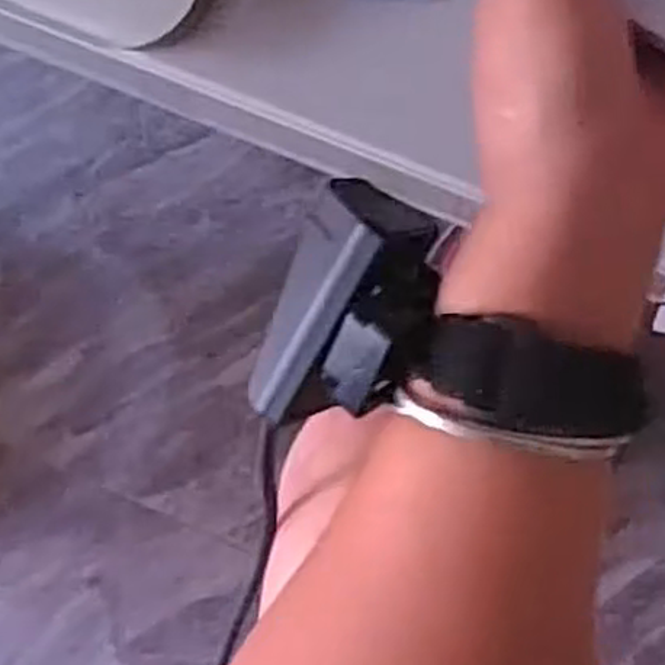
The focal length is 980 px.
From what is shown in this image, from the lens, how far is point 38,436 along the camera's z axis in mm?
798

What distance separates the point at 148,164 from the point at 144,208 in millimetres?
34

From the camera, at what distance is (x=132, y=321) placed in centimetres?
78.6

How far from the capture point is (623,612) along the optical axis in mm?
721

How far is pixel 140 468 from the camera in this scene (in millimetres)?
777

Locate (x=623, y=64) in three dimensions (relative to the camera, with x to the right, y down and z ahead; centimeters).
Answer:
(7.4, -6.8, 23.9)

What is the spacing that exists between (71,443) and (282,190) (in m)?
0.252

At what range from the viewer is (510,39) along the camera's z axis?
23.5cm

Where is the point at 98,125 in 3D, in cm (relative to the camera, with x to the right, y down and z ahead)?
(-17.9, -16.1, 78.4)

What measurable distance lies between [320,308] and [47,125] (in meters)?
0.590

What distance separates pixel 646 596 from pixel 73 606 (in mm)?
430

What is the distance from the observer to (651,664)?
0.712 metres

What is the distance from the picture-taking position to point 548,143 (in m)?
0.236

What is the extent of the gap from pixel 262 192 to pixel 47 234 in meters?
0.176

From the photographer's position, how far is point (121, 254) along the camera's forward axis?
789mm

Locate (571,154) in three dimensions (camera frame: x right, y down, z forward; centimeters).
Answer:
(5.9, -4.4, 23.6)

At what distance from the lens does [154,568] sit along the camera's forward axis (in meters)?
0.783

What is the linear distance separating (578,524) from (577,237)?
7.7cm
